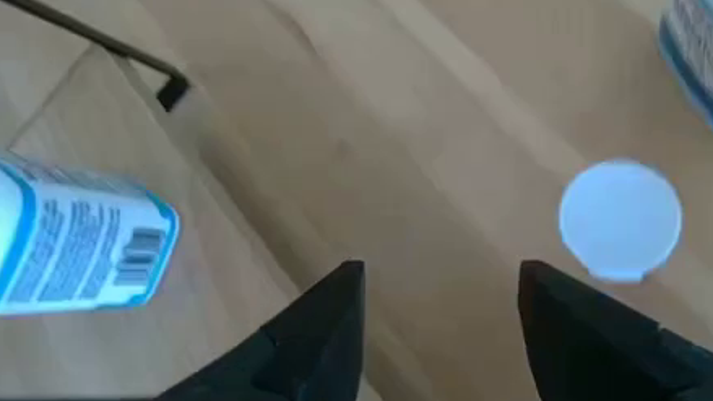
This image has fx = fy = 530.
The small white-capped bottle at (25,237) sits 11 cm from the gripper's fingertips.
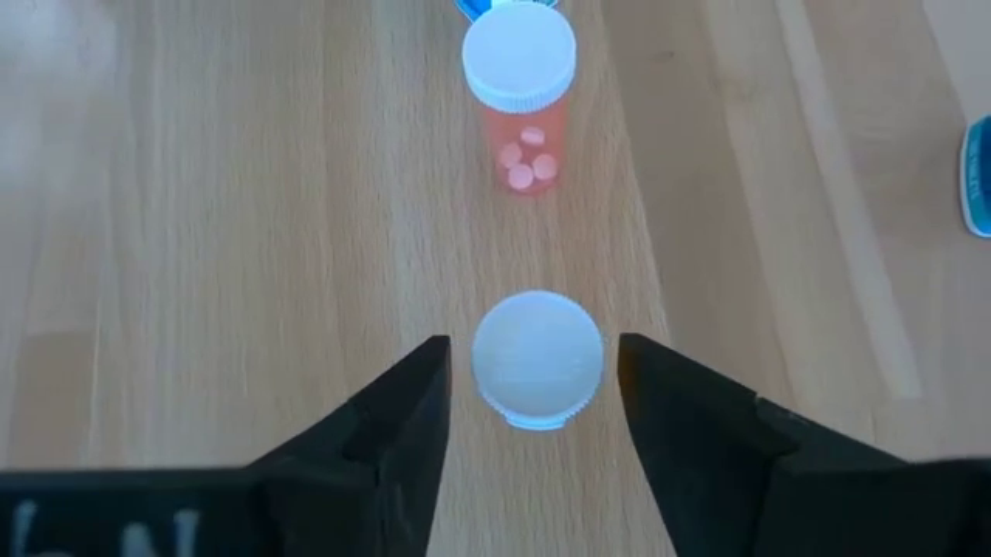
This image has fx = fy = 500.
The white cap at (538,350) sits 1 cm from the gripper's fingertips.
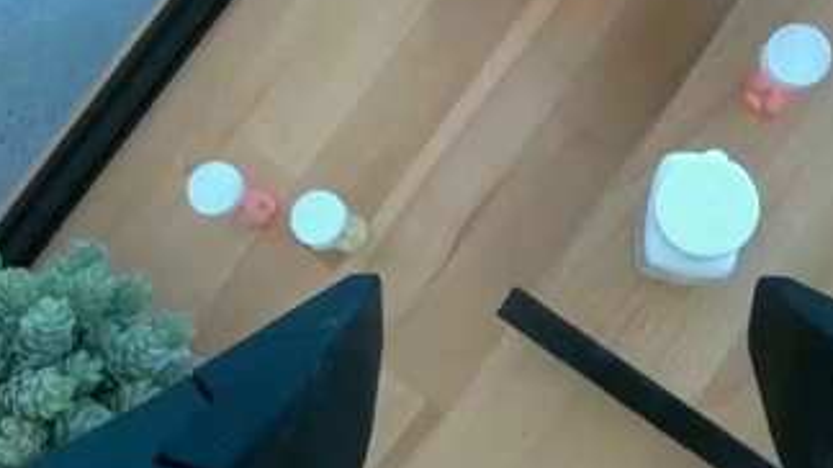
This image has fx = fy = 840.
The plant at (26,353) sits 30 cm from the gripper's fingertips.
